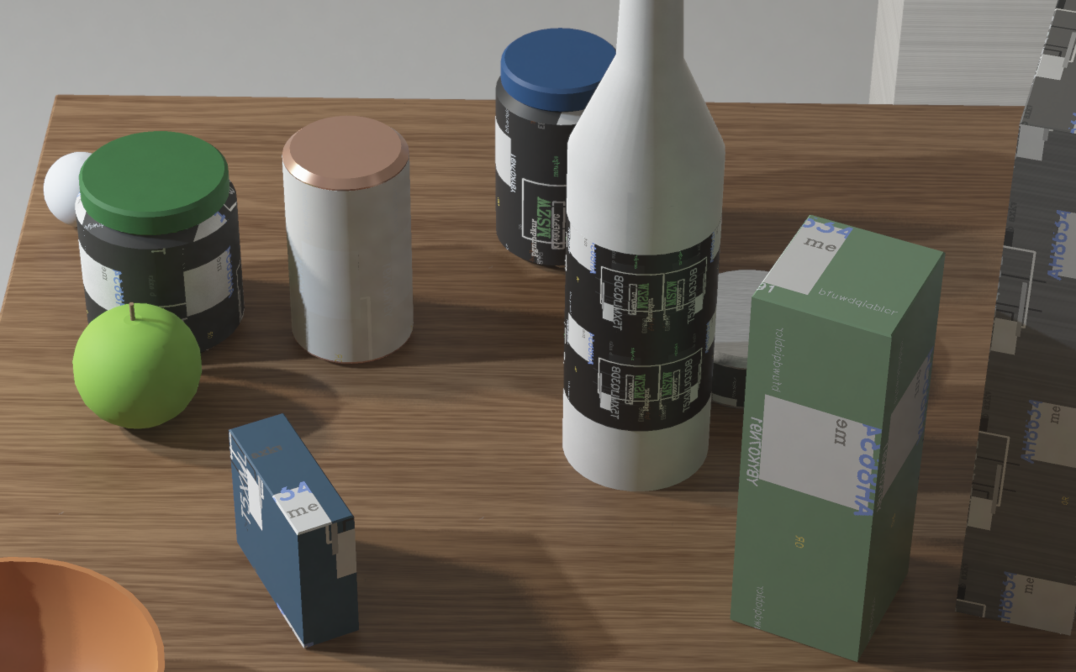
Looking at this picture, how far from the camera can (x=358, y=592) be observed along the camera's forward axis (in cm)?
142.1

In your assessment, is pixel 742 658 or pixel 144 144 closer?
pixel 742 658

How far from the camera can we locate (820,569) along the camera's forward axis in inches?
53.59

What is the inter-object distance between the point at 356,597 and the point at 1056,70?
0.412m

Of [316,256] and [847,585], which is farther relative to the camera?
[316,256]

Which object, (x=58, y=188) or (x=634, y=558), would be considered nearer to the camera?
(x=634, y=558)

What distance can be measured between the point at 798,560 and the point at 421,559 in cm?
19.5

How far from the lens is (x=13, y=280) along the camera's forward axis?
1.618m

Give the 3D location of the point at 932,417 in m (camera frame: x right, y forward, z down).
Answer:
(0.208, 1.530, 0.043)

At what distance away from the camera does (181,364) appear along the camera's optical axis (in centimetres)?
148.9

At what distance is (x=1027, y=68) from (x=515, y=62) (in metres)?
1.333

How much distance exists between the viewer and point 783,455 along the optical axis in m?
1.331

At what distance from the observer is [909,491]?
138.6 centimetres

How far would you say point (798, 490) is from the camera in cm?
133.9

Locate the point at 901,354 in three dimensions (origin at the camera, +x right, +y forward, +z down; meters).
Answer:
(0.161, 1.289, 0.008)

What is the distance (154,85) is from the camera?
10.517 ft

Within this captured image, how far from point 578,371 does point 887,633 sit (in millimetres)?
201

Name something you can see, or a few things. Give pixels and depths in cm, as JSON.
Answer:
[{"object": "box", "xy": [294, 530], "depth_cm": 134.6}]
